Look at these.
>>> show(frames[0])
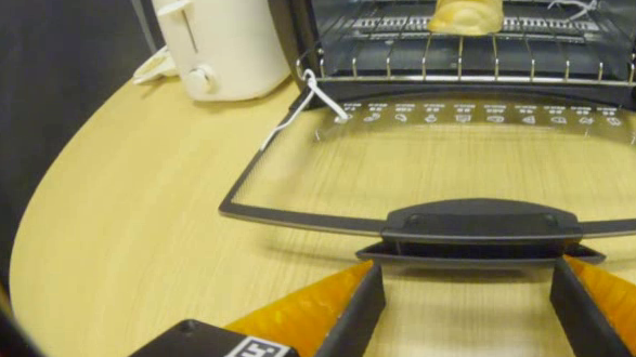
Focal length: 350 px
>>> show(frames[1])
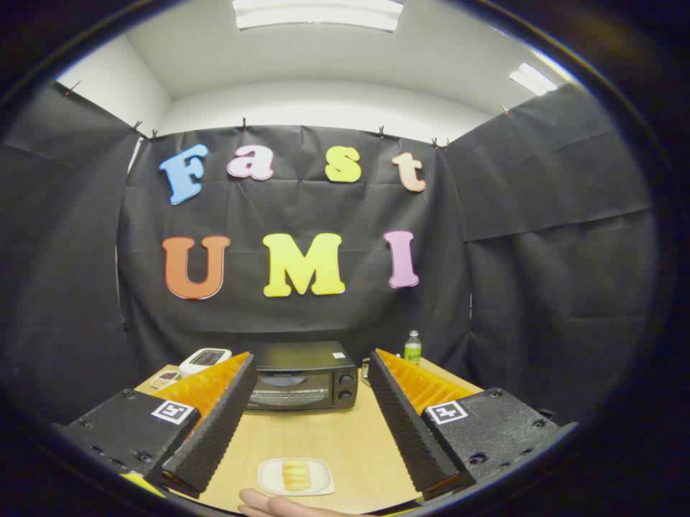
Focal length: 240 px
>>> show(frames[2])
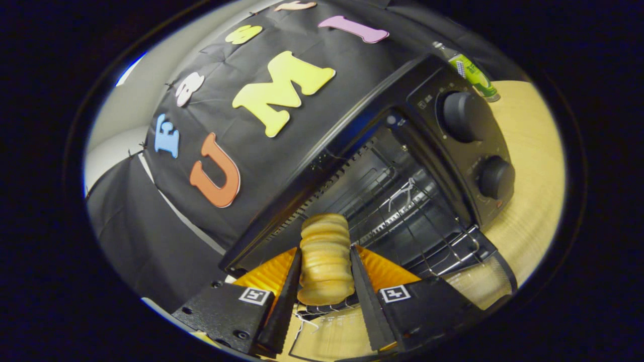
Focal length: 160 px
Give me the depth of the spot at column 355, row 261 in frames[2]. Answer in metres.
about 0.117 metres
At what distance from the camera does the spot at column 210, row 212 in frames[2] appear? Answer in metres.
about 0.628 metres
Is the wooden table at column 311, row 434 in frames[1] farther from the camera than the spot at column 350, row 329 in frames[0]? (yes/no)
yes
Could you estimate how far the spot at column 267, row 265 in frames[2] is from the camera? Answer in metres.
about 0.107 metres
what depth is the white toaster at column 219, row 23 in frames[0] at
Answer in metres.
about 0.262 metres
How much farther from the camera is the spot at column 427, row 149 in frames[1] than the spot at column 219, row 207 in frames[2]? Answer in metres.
0.703 metres
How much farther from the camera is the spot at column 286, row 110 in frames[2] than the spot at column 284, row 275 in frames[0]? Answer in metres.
0.271 metres
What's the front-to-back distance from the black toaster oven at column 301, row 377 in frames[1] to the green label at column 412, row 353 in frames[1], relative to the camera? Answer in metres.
about 0.236 metres
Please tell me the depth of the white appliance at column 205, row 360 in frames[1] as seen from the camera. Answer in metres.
about 0.540 metres
